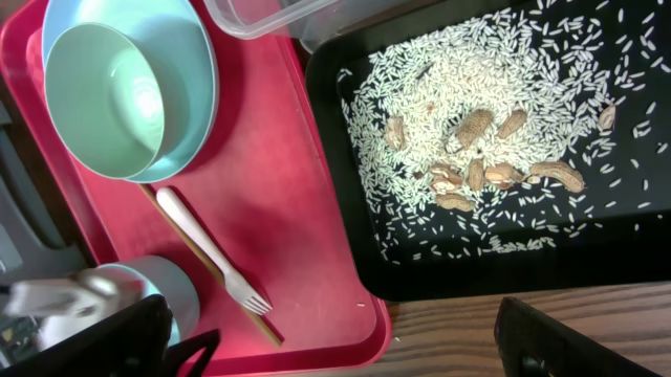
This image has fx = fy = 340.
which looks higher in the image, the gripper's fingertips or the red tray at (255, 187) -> The red tray at (255, 187)
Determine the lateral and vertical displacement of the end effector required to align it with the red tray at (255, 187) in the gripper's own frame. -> Left 0.069 metres and down 0.054 metres
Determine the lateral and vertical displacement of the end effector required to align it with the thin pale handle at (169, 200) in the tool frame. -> Left 0.157 metres and down 0.075 metres
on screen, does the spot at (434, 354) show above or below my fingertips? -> Below
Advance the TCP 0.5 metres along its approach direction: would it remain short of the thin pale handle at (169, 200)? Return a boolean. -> False
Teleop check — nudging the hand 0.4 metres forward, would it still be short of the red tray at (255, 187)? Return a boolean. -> False
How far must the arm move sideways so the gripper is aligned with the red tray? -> Left 0.069 metres
